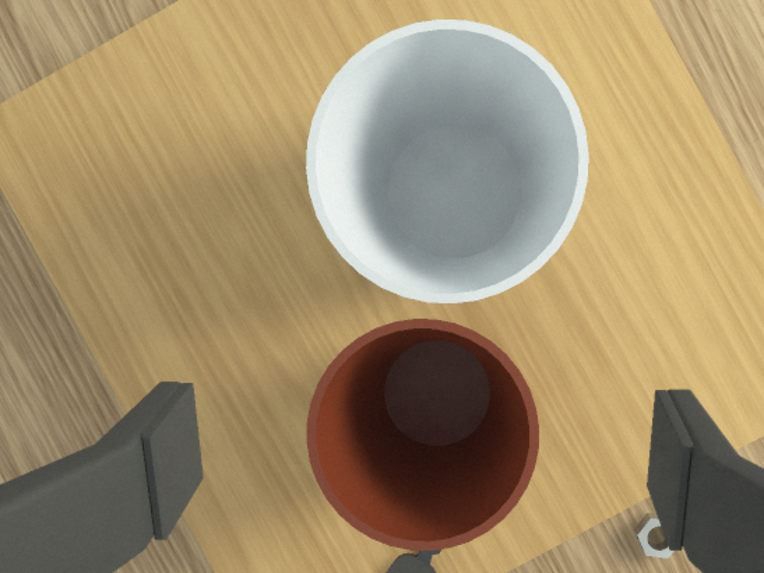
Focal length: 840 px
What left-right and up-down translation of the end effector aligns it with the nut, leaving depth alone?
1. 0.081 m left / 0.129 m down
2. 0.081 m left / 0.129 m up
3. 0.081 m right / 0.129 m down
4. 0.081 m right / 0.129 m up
3
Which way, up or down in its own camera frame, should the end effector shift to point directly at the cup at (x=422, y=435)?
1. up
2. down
2
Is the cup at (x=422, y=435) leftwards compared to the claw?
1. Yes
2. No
1
